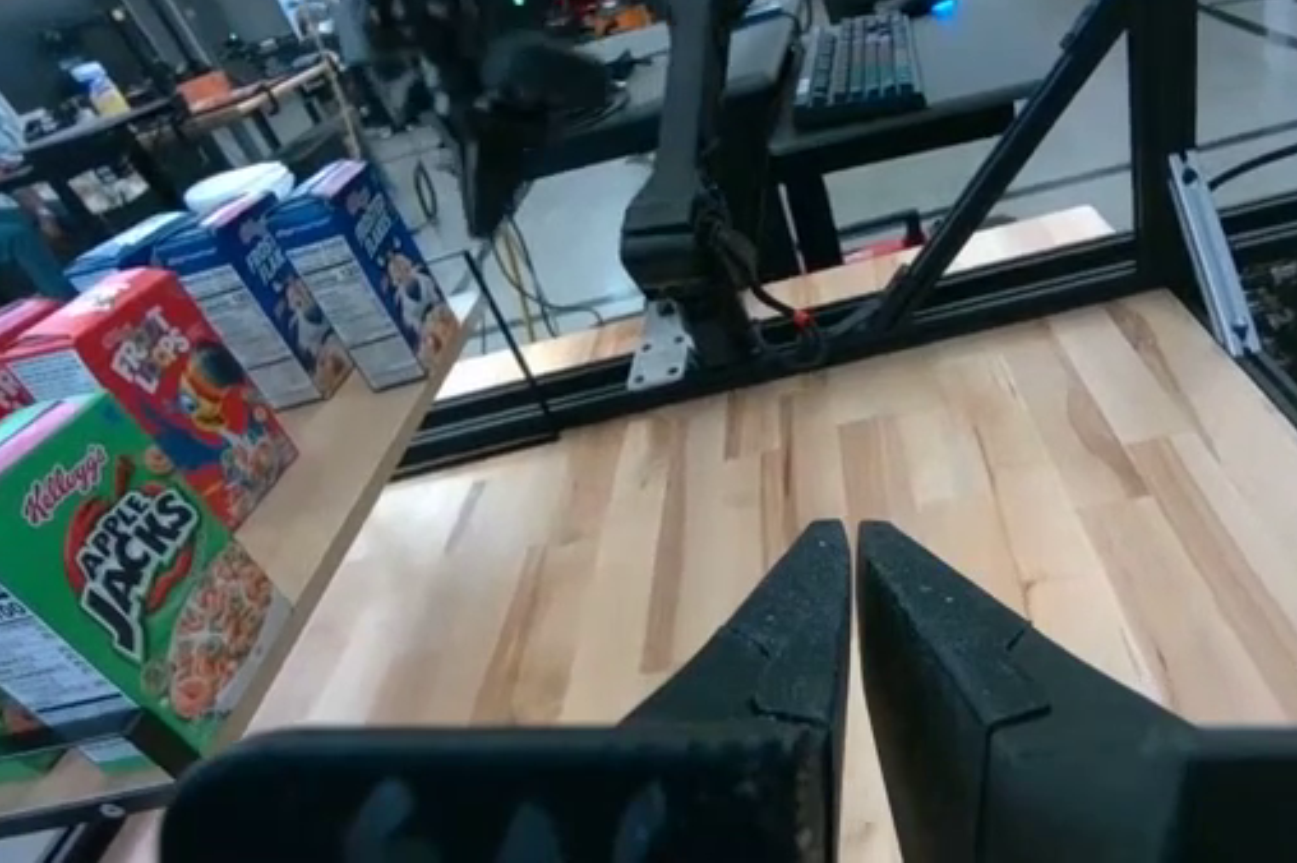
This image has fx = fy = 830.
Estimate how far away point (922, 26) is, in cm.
130.3
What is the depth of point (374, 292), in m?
0.497
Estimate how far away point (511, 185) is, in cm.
48.1
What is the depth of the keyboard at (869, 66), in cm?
107.8
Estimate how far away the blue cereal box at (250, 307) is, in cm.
49.0
